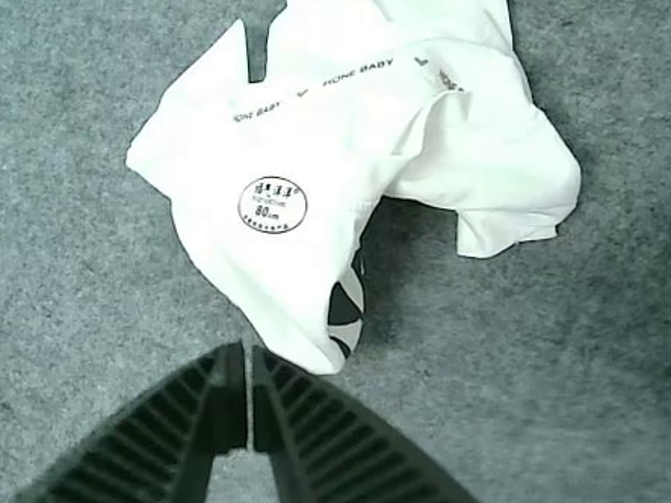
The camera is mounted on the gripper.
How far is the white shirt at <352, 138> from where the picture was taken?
25.5 centimetres

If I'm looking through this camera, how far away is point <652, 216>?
29.9 centimetres

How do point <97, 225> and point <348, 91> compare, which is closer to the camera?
Point <348, 91>

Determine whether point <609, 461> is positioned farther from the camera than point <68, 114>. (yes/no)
No

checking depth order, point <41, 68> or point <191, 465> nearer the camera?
Point <191, 465>

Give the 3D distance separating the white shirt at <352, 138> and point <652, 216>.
13.7 centimetres

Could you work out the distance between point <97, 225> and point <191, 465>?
26.7 centimetres

